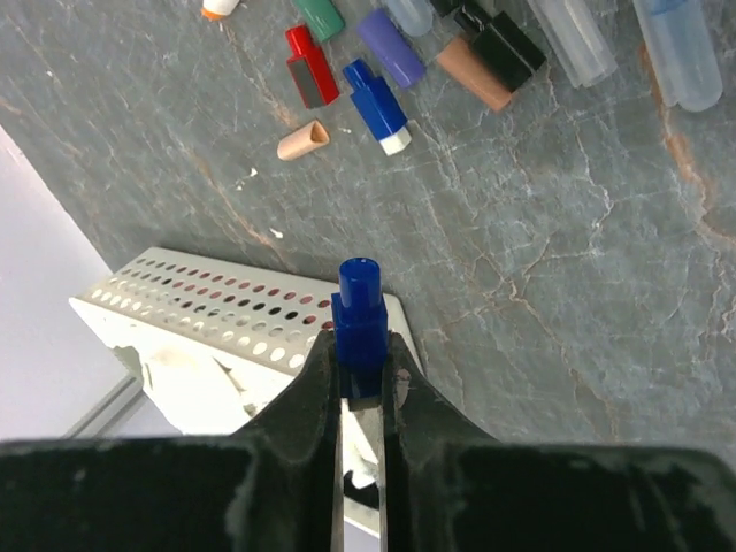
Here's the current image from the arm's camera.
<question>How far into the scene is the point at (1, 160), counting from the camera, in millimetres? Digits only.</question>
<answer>486</answer>
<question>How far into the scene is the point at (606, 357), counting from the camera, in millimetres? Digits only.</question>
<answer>250</answer>
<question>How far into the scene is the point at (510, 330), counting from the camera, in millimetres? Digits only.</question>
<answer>275</answer>
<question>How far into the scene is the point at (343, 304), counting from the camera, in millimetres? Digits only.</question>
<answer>112</answer>
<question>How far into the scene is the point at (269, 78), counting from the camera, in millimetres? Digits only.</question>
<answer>247</answer>
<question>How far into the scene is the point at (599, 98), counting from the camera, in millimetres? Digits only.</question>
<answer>171</answer>
